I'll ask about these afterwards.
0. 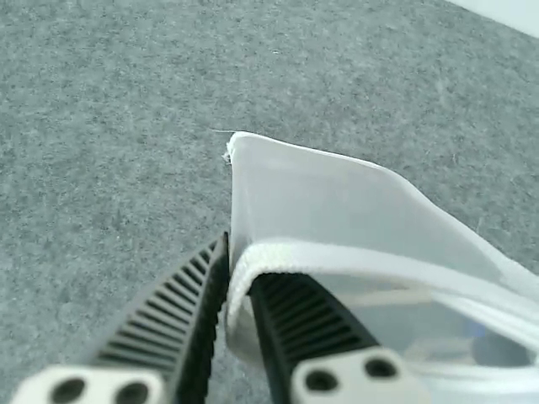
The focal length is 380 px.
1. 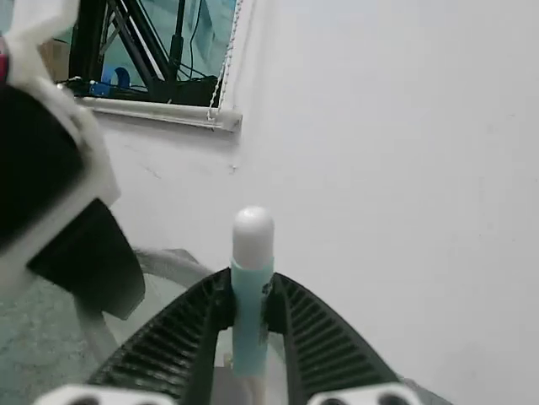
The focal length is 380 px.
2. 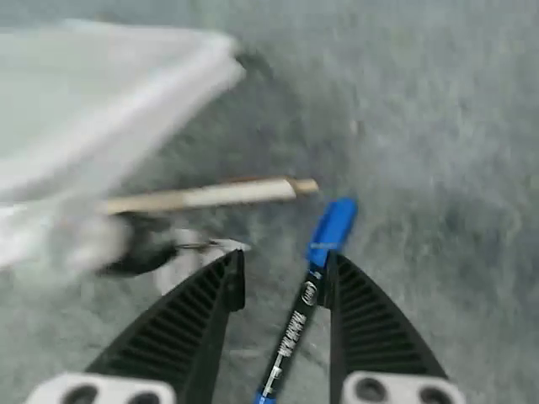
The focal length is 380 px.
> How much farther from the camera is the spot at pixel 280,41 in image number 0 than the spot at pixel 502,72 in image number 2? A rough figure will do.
19cm.
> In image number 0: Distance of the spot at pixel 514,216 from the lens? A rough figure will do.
35cm.
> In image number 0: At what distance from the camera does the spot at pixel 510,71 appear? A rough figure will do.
43cm.
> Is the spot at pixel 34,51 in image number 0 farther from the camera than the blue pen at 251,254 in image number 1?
Yep.
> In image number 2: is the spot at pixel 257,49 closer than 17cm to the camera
Nope.
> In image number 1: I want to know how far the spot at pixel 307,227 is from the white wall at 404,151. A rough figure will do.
16cm.
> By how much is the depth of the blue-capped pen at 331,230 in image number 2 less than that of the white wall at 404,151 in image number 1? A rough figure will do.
24cm.
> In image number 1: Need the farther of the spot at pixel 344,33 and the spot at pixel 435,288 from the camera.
The spot at pixel 344,33.
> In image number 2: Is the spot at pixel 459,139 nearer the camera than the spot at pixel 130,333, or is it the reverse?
The spot at pixel 130,333.
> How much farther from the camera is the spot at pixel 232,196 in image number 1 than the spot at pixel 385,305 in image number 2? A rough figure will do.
52cm.
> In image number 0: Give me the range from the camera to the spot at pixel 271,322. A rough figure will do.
9cm.
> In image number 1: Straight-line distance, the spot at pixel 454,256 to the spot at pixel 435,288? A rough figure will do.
4cm.
